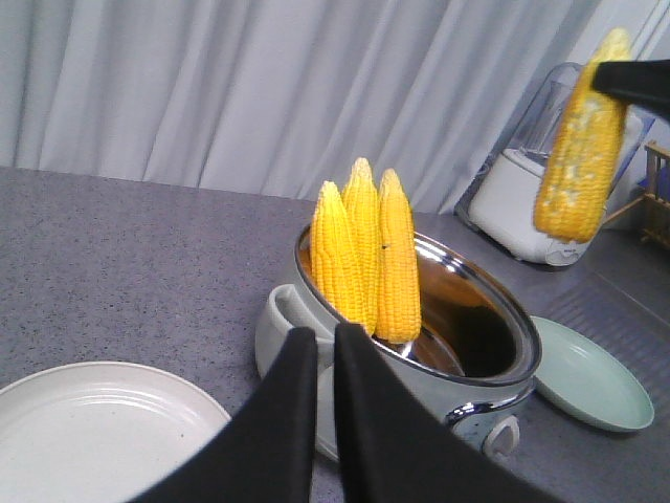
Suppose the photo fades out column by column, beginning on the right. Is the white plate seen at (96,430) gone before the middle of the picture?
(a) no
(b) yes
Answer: (a)
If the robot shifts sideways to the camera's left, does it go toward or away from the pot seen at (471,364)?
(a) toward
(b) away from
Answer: (b)
